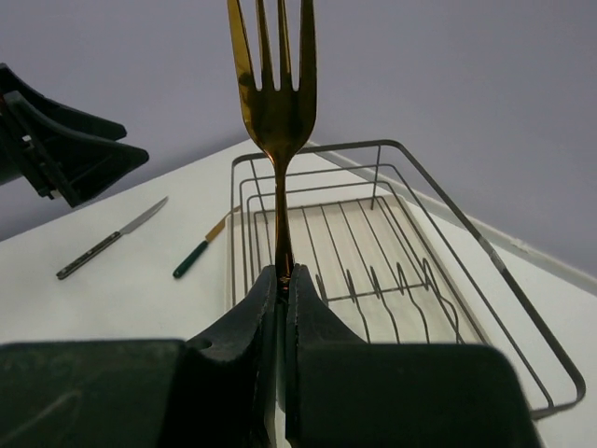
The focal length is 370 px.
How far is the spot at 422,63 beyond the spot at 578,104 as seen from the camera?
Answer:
The spot at 422,63 is more remote from the camera than the spot at 578,104 by 13.1 cm.
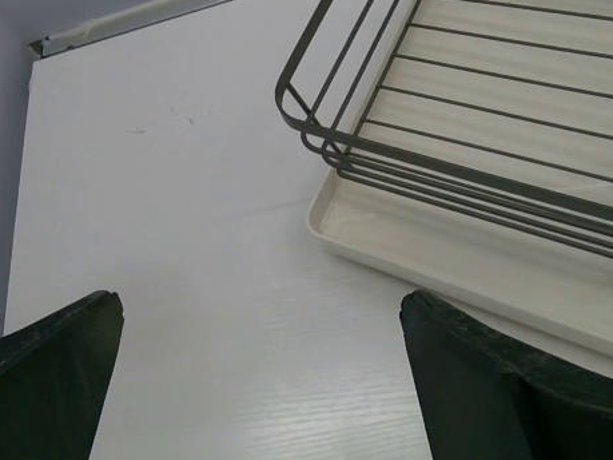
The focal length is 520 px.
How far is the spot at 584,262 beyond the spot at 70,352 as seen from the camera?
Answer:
The spot at 584,262 is more remote from the camera than the spot at 70,352 by 21.8 cm.
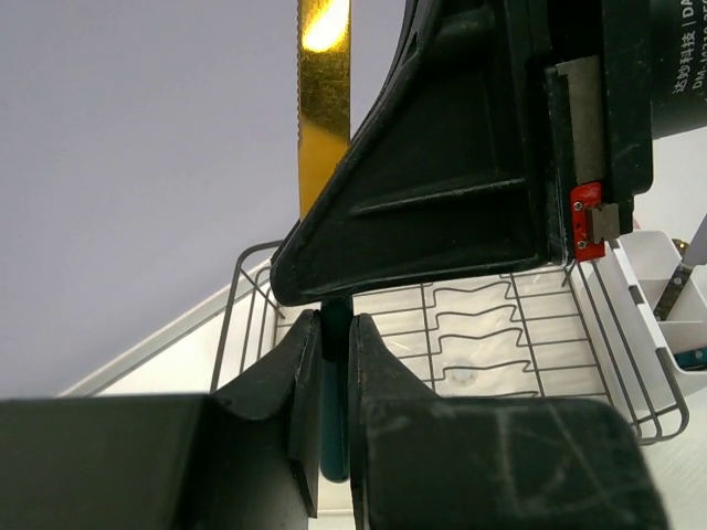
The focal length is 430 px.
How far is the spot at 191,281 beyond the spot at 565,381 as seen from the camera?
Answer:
The spot at 191,281 is more remote from the camera than the spot at 565,381 by 19.8 cm.
